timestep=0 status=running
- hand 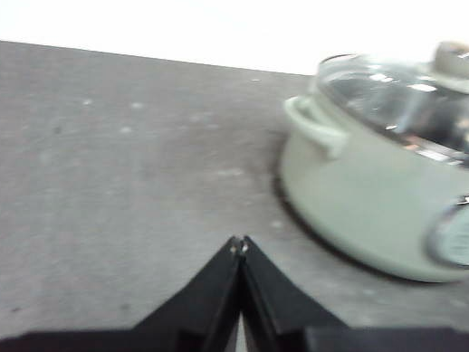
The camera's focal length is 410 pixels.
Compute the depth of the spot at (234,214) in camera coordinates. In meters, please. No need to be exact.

0.42 m

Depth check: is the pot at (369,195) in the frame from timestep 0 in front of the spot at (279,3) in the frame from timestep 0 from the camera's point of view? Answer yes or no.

yes

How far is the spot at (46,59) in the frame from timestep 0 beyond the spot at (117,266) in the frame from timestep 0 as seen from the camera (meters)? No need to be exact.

0.30 m

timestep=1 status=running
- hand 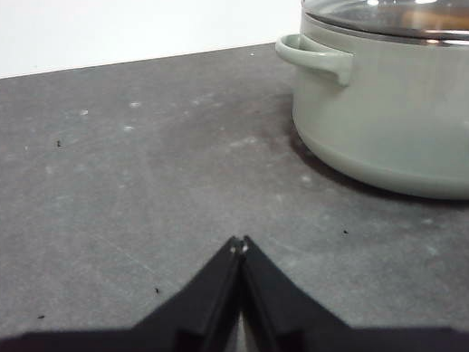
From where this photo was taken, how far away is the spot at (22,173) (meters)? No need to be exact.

0.41 m

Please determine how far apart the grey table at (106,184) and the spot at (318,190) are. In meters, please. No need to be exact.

0.20 m

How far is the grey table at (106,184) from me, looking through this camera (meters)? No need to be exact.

0.38 m

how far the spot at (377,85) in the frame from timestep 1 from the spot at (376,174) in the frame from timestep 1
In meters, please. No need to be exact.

0.07 m

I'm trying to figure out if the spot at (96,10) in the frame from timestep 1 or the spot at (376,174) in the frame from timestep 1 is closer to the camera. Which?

the spot at (376,174) in the frame from timestep 1

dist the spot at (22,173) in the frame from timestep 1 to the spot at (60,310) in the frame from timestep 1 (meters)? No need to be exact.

0.19 m

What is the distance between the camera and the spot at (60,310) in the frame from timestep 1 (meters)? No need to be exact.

0.27 m

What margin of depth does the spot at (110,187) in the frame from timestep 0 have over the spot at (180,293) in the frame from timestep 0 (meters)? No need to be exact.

0.32 m

